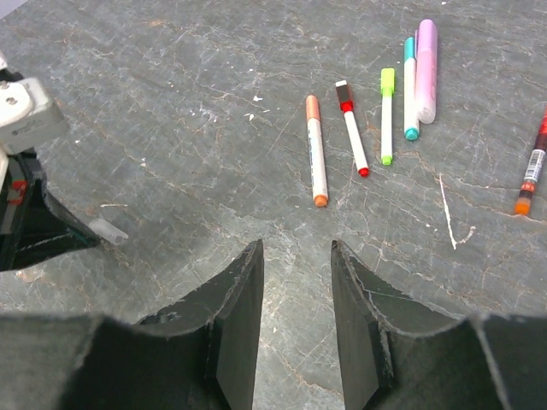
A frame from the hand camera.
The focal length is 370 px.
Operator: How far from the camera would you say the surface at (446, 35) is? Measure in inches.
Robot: 14.7 in, roughly.
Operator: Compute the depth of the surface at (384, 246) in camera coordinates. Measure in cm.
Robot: Approximately 29.9 cm.
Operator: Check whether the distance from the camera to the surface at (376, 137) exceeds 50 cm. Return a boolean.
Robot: false
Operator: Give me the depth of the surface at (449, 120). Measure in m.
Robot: I'd say 0.330 m.
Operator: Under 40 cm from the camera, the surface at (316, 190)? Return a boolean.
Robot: true
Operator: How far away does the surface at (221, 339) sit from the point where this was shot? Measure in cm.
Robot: About 6.8 cm from the camera.
